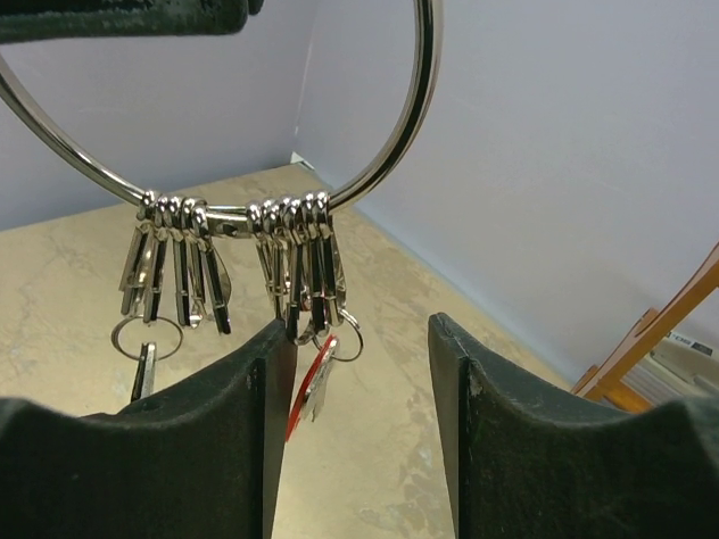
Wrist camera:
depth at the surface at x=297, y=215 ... 10 cm
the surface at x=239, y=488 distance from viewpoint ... 8 cm
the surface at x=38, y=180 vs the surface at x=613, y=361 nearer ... the surface at x=613, y=361
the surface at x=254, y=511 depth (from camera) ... 9 cm
